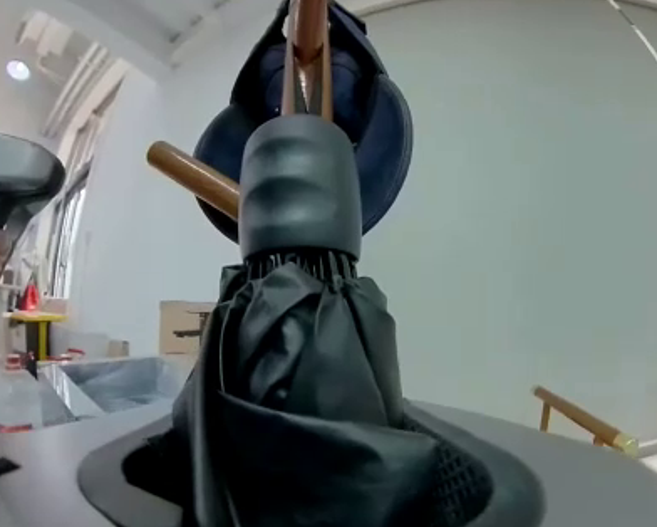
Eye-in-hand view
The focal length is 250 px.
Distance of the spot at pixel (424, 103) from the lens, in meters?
0.981
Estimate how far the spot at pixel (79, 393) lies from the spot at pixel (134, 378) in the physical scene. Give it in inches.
12.6
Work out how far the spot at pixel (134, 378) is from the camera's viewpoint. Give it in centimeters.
67.2
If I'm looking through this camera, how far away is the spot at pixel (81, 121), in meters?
3.650
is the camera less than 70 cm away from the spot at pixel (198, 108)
No.
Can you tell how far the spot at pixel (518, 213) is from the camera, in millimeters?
793
